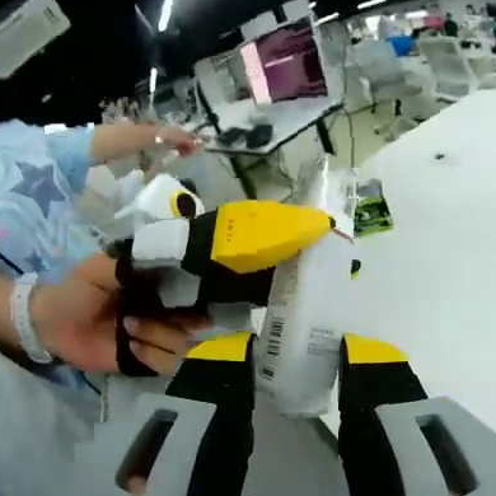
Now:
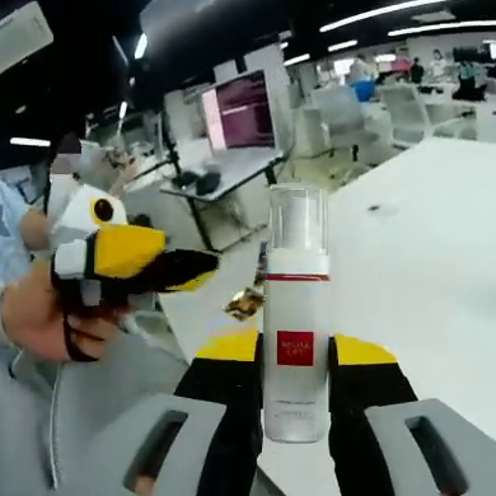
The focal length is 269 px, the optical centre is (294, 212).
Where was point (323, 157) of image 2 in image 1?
[365, 112]
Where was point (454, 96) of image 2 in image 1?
[494, 50]
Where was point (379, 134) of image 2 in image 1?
[422, 87]
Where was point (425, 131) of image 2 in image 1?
[470, 84]
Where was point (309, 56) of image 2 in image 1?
[339, 15]
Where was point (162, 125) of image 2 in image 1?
[197, 88]
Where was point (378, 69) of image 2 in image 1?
[410, 25]
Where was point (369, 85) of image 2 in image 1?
[406, 40]
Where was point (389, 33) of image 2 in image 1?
out of view
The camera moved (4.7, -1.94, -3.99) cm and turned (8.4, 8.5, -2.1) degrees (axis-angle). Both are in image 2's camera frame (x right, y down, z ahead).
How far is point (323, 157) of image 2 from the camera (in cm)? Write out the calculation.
Match in image 1: (365, 112)
Lens distortion: too large to triangulate
Depth by eye ≈ 346.4 cm
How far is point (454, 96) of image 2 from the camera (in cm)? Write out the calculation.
Match in image 1: (494, 50)
Lens distortion: too large to triangulate
Depth by eye ≈ 209.6 cm
